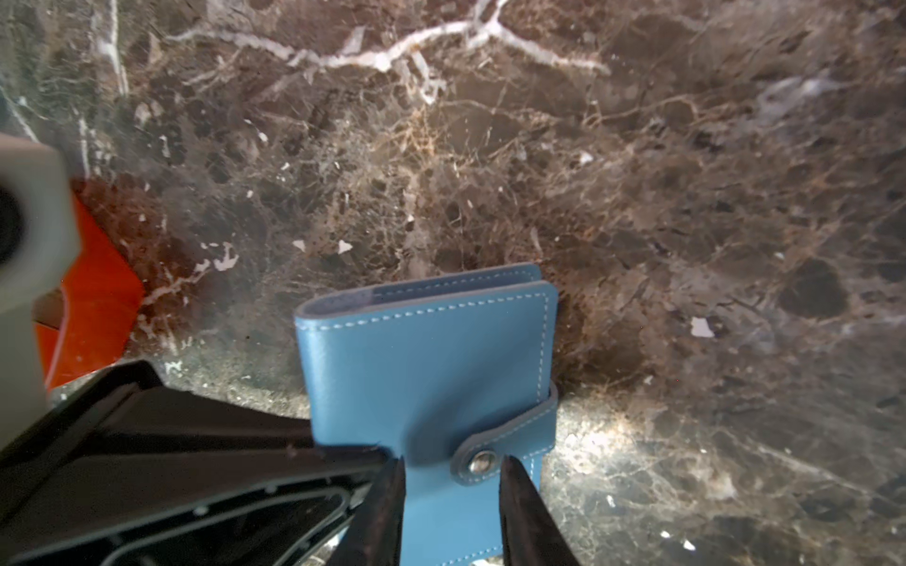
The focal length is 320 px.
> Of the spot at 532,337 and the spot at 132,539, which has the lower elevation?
The spot at 532,337.
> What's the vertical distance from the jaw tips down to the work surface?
51 mm.
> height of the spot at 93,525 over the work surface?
101 mm.
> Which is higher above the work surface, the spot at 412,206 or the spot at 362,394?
The spot at 362,394.
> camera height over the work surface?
130 mm.
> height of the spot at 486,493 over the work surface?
35 mm.
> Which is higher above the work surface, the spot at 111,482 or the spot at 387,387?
The spot at 111,482.
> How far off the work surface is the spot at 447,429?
47 mm.
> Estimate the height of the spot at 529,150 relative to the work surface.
0 mm.
